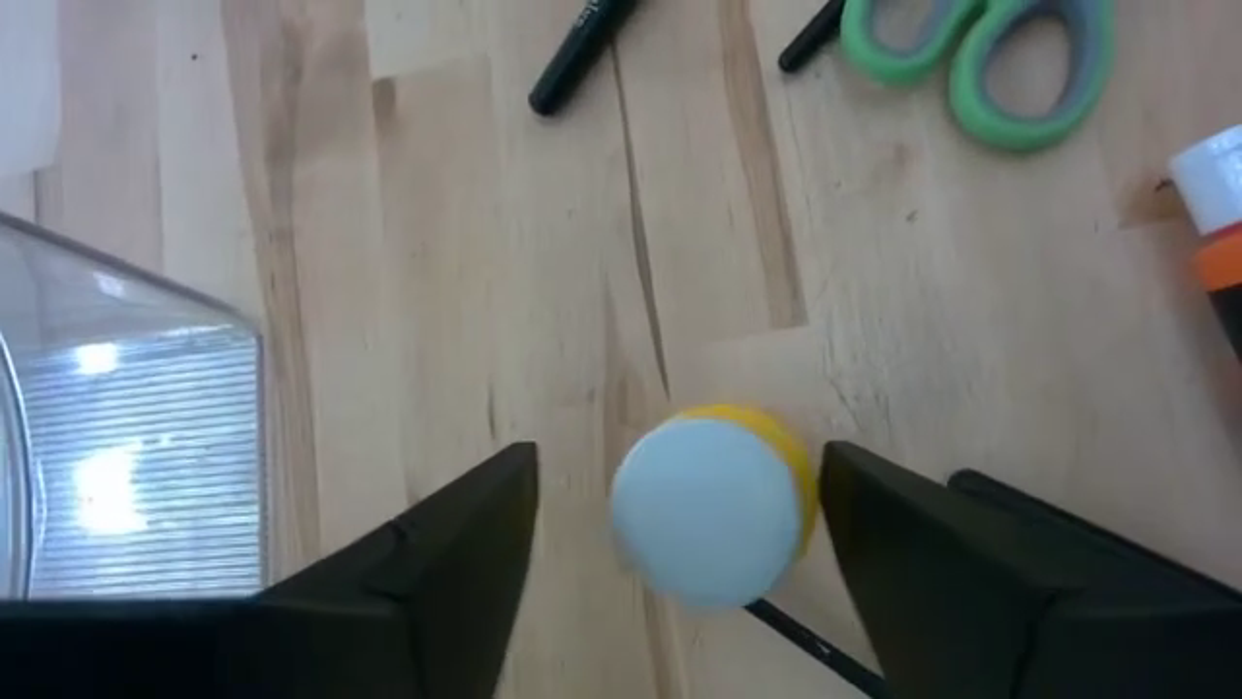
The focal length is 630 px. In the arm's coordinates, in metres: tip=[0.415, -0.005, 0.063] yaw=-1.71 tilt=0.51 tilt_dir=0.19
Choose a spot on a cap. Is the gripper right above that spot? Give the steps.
Cap: at (1206, 167)
Going straight down, the gripper lands at: (684, 464)
Offset right in the image ≈ 0.123 m
Offset up in the image ≈ 0.069 m
Image right, in the arm's axes = (cos(yaw), sin(yaw)) = (cos(-1.71), sin(-1.71)) = (-0.139, -0.990)
Image up, in the arm's axes = (-sin(yaw), cos(yaw)) = (0.990, -0.139)
Move = offset right * image right + offset up * image up = 0.123 * (-0.139, -0.990) + 0.069 * (0.990, -0.139) = (0.051, -0.131) m
Goal = tip + move = (0.415, -0.005) + (0.051, -0.131) = (0.466, -0.136) m
Distance to move = sqrt(0.051^2 + (-0.131)^2) = 0.141 m
Lined up (within 0.02 m)? 0.141 >= 0.02, so no
